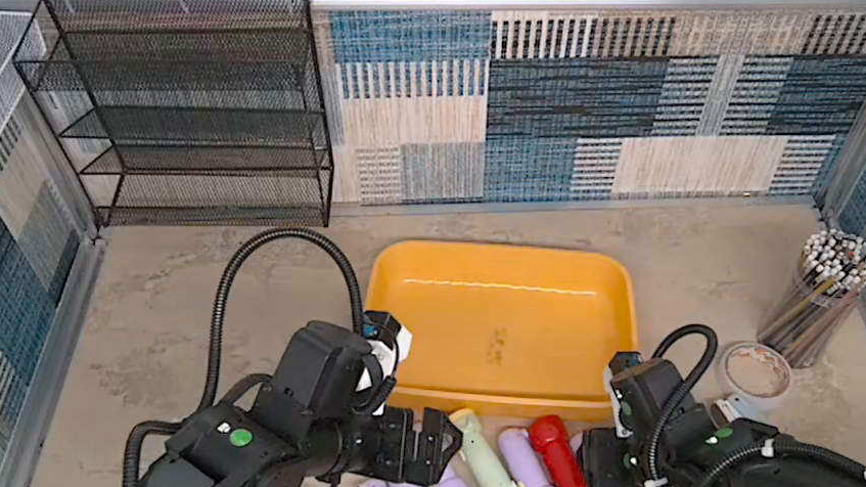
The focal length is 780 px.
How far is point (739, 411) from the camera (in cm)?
96.5
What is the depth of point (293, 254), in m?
1.181
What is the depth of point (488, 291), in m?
1.121
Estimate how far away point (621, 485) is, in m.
0.816
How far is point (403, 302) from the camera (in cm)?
110.4
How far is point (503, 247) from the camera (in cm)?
116.2
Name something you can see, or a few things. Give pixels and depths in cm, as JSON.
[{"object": "cup of pencils", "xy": [835, 265], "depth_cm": 90.2}]
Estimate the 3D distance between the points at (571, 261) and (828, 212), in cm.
49.7
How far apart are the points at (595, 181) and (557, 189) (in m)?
0.061
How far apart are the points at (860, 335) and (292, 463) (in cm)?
86.7
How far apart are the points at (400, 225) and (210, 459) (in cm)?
72.7
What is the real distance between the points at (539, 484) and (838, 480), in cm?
39.4
